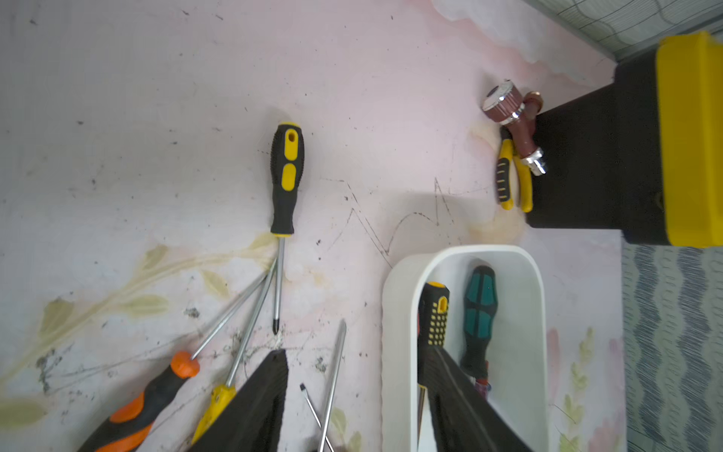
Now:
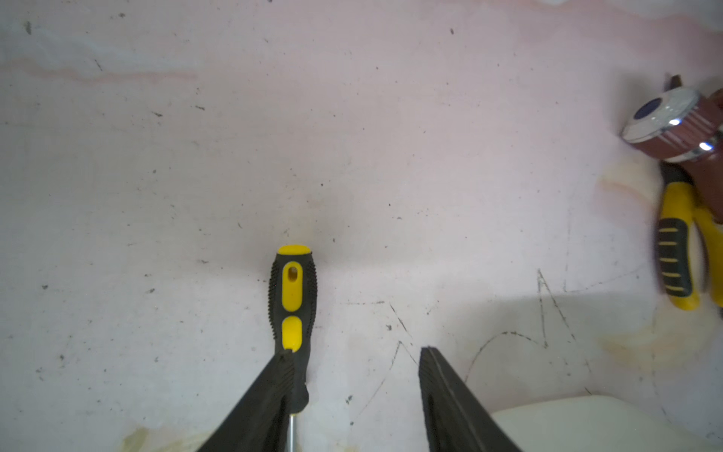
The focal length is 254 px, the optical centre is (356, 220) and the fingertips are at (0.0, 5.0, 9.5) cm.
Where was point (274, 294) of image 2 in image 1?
[278, 148]
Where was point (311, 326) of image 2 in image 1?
[300, 179]
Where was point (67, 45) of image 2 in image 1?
out of view
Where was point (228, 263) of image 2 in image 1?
[236, 134]
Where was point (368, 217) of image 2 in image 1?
[336, 123]
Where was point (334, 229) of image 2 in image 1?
[313, 126]
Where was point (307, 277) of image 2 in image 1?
[300, 141]
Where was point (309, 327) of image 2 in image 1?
[299, 178]
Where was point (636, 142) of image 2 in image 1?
[487, 110]
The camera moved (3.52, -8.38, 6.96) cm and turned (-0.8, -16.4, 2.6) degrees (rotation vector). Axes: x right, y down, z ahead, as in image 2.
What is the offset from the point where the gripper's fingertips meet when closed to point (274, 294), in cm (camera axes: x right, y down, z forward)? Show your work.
In image 1: (278, 148)
Lens distortion: small, but non-square pixels can throw off triangulation
Estimated depth: about 12.2 cm
Right of the camera: about -3.9 cm
Down from the camera: about 3.3 cm
Offset = (right, down, depth) - fingertips = (-3.9, 3.3, 12.2) - (0.0, 5.0, 9.5) = (-3.9, -1.7, 2.7) cm
Between the fingers? no
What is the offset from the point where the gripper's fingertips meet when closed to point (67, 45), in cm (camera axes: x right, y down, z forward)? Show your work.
In image 1: out of view, so can't triangulate
Estimated depth: about 13.3 cm
Right of the camera: about -15.2 cm
Down from the camera: about -8.6 cm
Offset = (right, down, depth) - fingertips = (-15.2, -8.6, 13.3) - (0.0, 5.0, 9.5) = (-15.2, -13.6, 3.8) cm
Between the fingers? no
